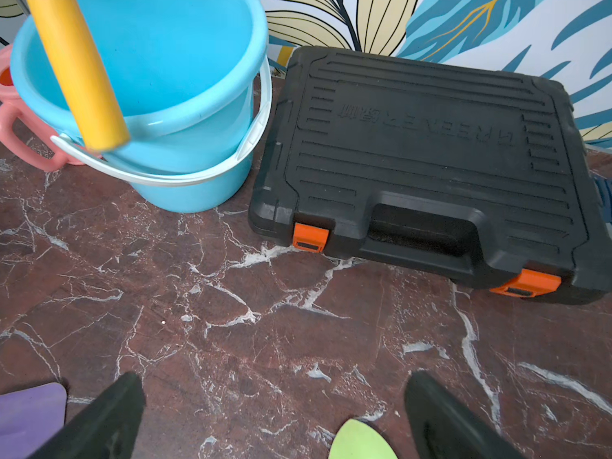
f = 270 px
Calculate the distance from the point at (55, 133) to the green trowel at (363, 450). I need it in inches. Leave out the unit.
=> 19.2
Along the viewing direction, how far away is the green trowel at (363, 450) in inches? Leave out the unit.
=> 10.7
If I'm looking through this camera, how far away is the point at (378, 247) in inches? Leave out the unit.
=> 12.1
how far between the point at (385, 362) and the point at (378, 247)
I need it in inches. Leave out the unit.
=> 4.6
